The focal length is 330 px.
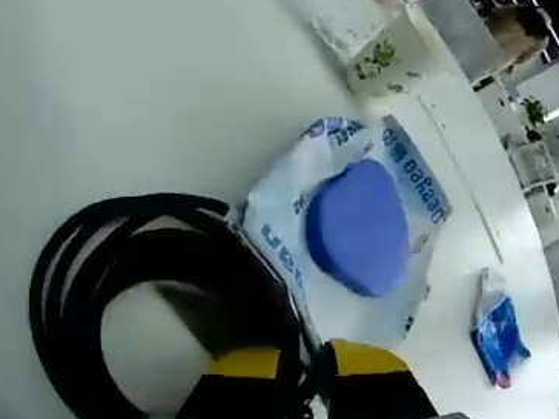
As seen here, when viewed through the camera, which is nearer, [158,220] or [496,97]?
[158,220]

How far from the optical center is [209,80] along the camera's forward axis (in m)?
0.168

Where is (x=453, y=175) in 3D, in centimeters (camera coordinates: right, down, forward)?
(22.1, -4.2, 37.0)

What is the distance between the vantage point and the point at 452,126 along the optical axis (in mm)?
450

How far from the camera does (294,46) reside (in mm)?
234

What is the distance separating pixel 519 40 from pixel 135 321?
9.098ft

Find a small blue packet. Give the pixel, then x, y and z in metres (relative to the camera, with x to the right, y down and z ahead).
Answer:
(498,332), at (0.247, 0.145, 0.291)

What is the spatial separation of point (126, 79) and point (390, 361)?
0.161 m

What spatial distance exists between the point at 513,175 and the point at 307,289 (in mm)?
939

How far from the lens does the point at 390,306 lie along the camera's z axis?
175mm

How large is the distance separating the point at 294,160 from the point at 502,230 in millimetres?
491

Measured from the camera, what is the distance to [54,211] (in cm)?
10.0

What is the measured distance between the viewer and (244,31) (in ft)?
0.665

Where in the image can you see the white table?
[8, 65]

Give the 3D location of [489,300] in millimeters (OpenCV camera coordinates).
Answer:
(220, 99, 283)

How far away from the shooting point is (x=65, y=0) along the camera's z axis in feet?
0.394

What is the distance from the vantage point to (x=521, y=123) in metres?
2.441

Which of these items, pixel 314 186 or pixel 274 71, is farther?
pixel 274 71

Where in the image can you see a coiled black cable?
(100, 296)

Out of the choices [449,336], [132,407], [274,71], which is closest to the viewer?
[132,407]

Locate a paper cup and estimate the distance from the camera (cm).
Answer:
[389,57], 22.6 cm
